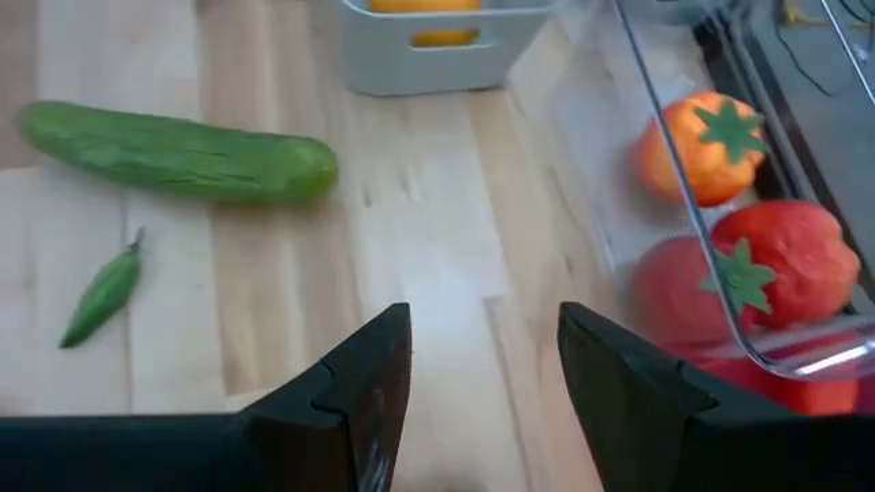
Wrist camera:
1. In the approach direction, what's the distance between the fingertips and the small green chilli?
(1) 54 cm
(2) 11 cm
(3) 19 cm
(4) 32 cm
(2) 11 cm
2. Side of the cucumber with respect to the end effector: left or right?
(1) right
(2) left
(2) left
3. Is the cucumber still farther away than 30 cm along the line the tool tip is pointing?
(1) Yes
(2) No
(2) No
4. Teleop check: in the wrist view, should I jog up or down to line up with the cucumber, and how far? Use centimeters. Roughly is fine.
2 cm up
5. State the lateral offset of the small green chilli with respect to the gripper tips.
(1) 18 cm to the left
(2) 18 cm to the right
(1) 18 cm to the left
